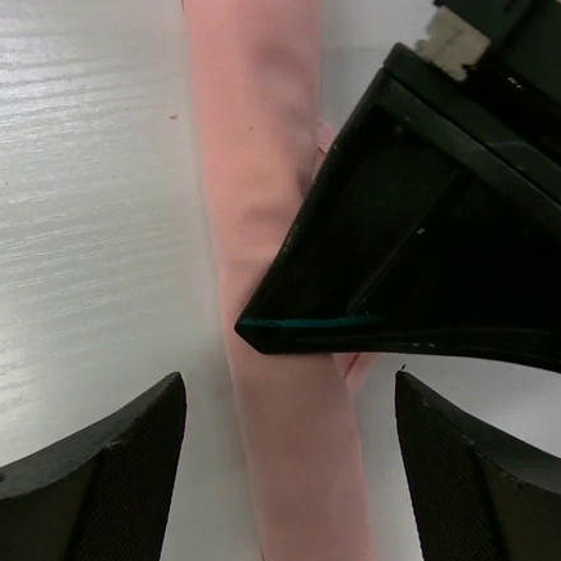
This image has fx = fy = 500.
Robot, how far forward along the approach axis is the pink cloth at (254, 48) from your fingertips?
[A] 3.1 cm
[B] 4.4 cm
[C] 6.4 cm
[D] 2.1 cm
Answer: C
By how much, and which way, is the pink cloth off to the side of the gripper (centimeters)?
Answer: Left: 0.9 cm.
